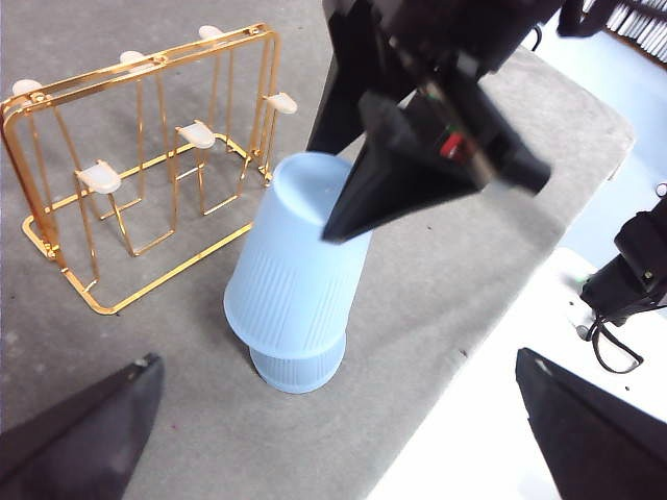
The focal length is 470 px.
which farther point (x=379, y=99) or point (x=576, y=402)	point (x=379, y=99)
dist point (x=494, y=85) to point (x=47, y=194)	26.9 inches
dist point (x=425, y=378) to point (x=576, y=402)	14.9 inches
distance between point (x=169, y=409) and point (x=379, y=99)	11.8 inches
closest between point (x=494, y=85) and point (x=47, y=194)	point (x=47, y=194)
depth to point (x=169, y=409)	15.0 inches
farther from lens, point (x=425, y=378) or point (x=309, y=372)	point (x=425, y=378)
